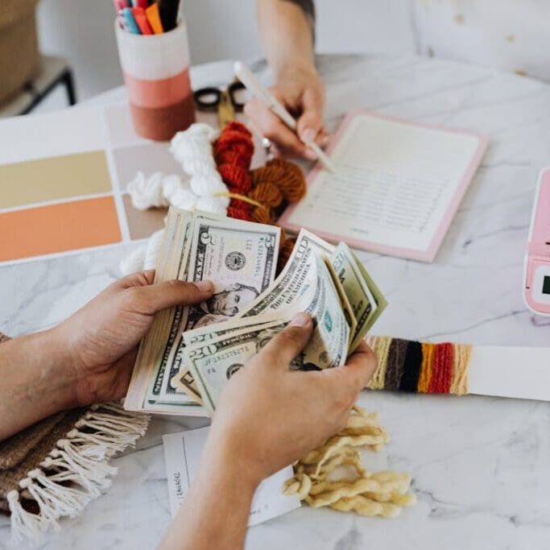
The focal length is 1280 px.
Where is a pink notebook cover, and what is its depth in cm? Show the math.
Location: (390, 247)
Endpoints: (282, 226), (477, 170)
Span in pixels = √((477 − 282)² + (226 − 170)²) = 203 px
True span ≈ 17.2 cm
Distance from the camera = focal length × true span ÷ span in pixels = 1280 × 17.2 ÷ 203 = 108.5 cm
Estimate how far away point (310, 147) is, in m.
1.140
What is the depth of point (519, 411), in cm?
95.3
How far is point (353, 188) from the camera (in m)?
1.124
